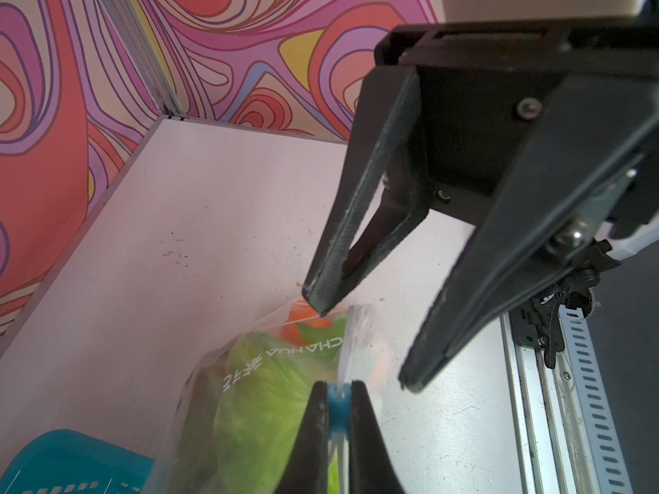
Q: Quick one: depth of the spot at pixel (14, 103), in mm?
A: 402 mm
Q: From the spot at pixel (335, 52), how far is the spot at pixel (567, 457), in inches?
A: 26.5 in
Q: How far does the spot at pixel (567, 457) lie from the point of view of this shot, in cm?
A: 34.6 cm
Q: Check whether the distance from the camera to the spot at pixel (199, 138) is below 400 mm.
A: no
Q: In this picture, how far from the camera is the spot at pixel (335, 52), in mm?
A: 507 mm
